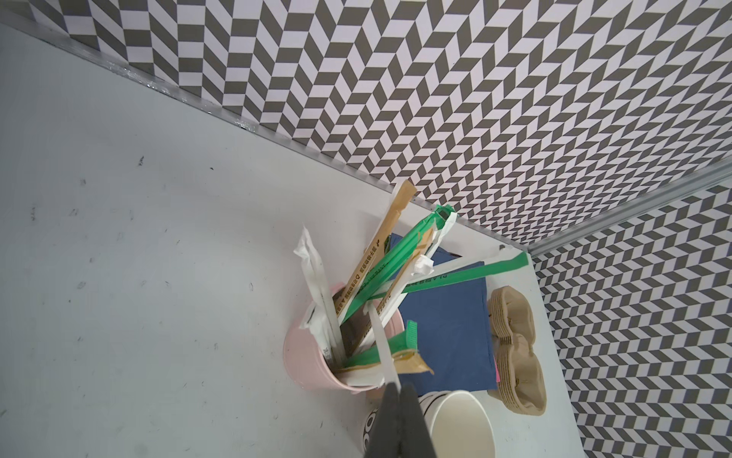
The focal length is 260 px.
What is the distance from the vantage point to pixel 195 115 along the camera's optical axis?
360mm

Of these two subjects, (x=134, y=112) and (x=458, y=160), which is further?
(x=458, y=160)

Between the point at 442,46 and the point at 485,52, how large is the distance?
0.189 feet

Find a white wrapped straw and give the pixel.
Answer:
[380, 344]

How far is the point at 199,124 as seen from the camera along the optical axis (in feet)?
1.174

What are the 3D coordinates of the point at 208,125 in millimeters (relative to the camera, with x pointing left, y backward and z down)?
(255, -367, -161)

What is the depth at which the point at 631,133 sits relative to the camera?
0.460 meters

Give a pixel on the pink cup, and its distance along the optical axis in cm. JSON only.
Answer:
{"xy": [313, 360], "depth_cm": 23.1}

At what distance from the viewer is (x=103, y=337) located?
0.229m

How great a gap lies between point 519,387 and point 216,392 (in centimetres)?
50.1

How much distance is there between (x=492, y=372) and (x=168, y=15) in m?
0.611

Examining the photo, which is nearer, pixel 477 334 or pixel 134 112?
pixel 134 112

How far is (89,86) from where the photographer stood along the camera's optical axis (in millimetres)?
301

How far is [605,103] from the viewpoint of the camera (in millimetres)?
406

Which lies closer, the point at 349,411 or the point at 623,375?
the point at 349,411

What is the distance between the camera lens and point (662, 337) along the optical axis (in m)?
0.583

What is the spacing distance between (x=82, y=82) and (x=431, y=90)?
16.72 inches

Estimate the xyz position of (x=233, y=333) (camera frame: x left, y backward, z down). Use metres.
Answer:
(0.171, -0.286, 0.092)

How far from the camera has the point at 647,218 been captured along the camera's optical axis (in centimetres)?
65.4
